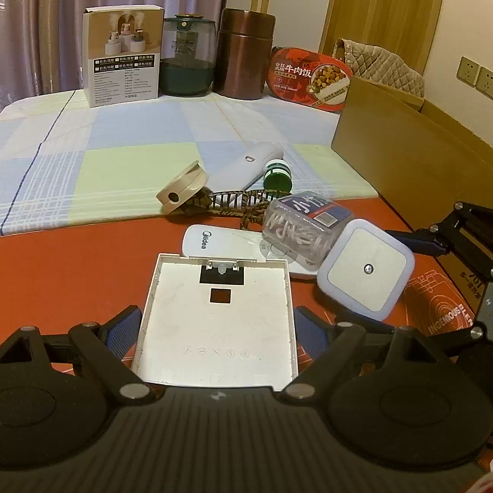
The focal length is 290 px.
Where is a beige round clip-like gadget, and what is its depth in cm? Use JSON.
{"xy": [182, 188], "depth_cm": 23.3}
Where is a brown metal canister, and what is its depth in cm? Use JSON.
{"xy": [244, 55], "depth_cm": 46.5}
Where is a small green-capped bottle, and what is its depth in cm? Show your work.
Pixel: (277, 176)
Edge pixels: (265, 172), (292, 178)
Apparent span = sqrt((292 - 265)^2 + (178 - 172)^2) = 28 px
Actual span ≈ 2.9 cm
Depth = focal length * actual span / apparent span = 290 * 2.9 / 28 = 30.0 cm
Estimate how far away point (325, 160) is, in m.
0.38
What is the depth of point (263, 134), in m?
0.41
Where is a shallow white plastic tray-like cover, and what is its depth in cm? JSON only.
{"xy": [216, 322], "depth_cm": 15.4}
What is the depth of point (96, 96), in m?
0.42
